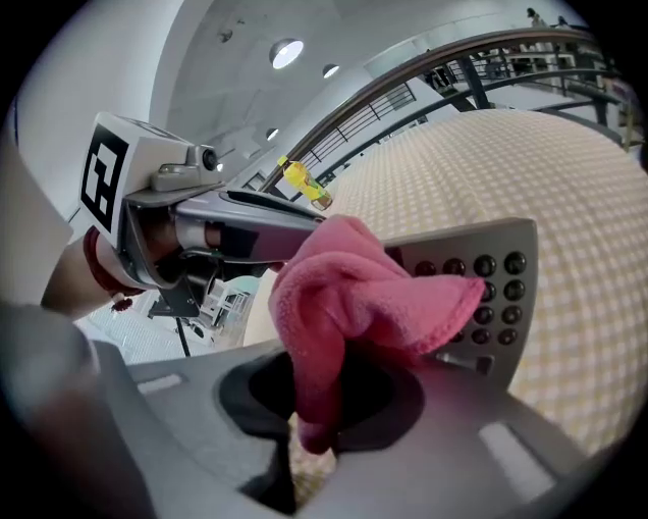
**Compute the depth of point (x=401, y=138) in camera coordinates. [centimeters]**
That's 43.5 cm.

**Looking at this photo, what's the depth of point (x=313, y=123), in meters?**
Point (x=313, y=123) sits about 4.957 m away.

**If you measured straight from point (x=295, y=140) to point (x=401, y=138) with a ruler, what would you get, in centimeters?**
Somewhere around 698.2 cm.

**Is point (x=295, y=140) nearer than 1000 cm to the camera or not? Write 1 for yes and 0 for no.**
1

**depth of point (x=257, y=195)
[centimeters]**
Point (x=257, y=195) sits about 12.5 cm away.

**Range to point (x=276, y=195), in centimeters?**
Approximately 116.2 cm.

